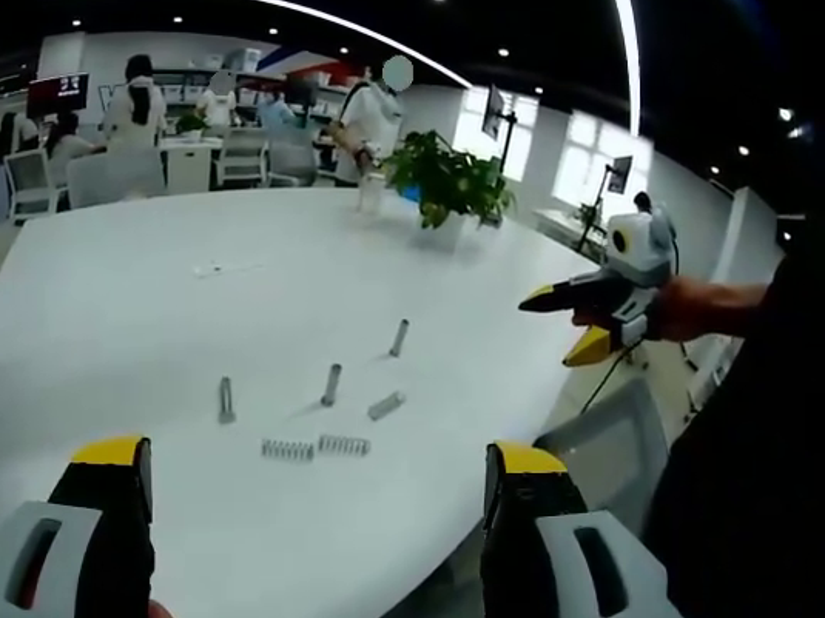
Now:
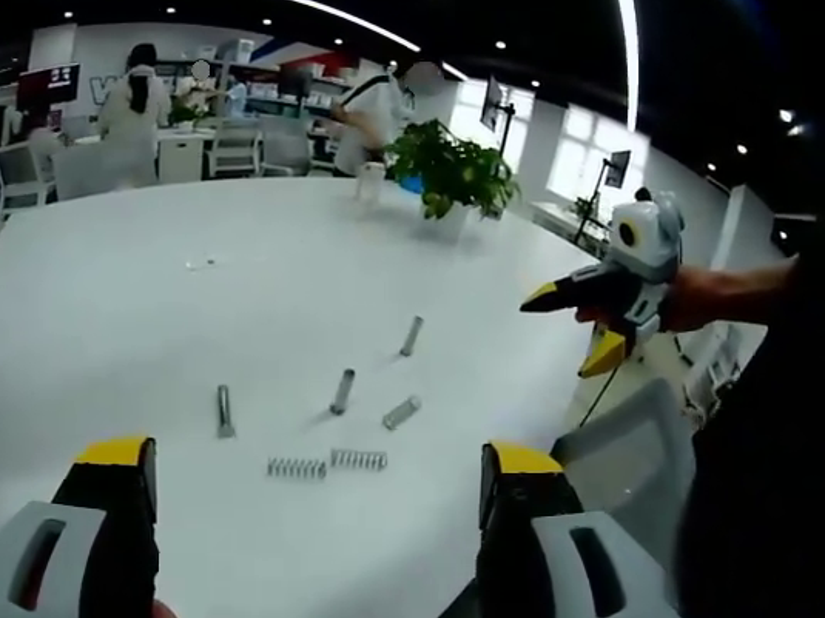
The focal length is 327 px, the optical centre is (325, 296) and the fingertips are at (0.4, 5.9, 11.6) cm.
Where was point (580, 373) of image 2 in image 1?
[564, 362]
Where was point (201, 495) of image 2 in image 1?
[202, 472]
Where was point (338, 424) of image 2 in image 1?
[327, 414]
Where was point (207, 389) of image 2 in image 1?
[211, 380]
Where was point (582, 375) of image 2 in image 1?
[566, 364]
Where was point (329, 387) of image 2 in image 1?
[321, 381]
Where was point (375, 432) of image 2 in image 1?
[360, 422]
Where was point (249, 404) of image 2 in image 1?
[248, 394]
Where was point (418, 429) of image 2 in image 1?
[403, 421]
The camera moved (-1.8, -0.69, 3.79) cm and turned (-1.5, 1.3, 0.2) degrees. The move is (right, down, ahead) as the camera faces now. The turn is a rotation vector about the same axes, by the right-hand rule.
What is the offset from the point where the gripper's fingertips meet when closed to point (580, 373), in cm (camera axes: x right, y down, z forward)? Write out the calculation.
Same point in image 1: (564, 362)
Lens distortion: too large to triangulate
Depth by eye: about 19.0 cm
Right of the camera: about 19.7 cm
Down from the camera: about 5.9 cm
Offset = (right, down, depth) - fingertips = (19.7, 5.9, 19.0) - (0.4, 5.9, 11.6) = (19.3, 0.0, 7.4) cm
Between the fingers? no
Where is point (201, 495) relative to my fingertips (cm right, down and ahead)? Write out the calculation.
Same point in image 1: (202, 472)
Lens distortion: too large to triangulate
Depth by eye: about 22.0 cm
Right of the camera: about -10.2 cm
Down from the camera: about 16.4 cm
Offset = (right, down, depth) - fingertips = (-10.2, 16.4, 22.0) - (0.4, 5.9, 11.6) = (-10.6, 10.5, 10.4) cm
Between the fingers? no
